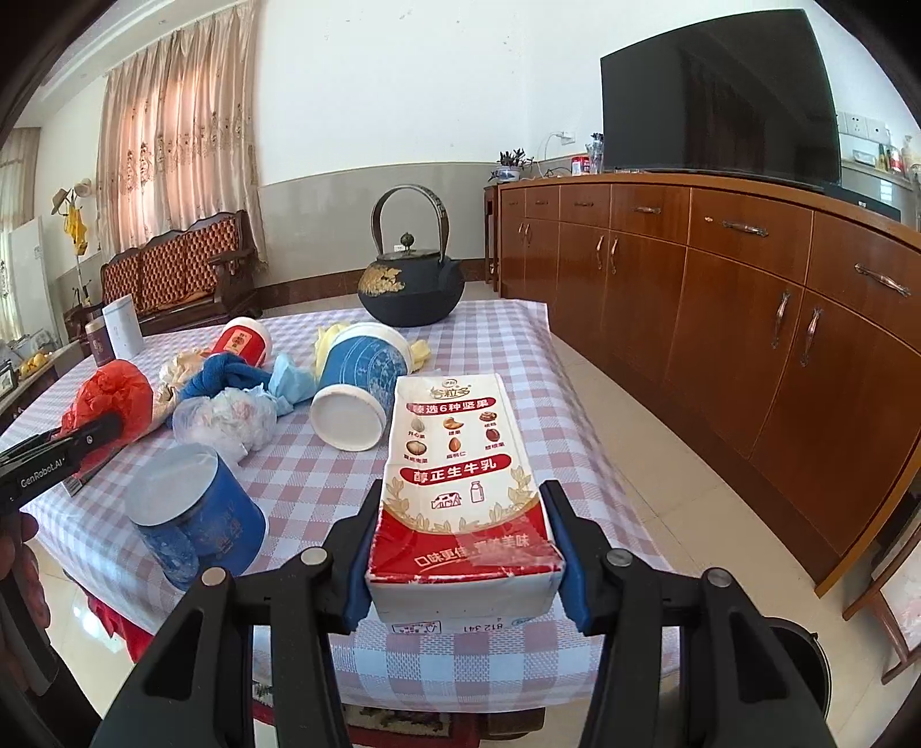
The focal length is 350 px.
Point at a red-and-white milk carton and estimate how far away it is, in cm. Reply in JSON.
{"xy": [465, 554], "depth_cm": 8.6}
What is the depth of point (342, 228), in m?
2.290
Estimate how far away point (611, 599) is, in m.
0.065
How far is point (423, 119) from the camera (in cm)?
201.1
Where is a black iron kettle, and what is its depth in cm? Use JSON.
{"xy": [410, 286], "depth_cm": 41.0}
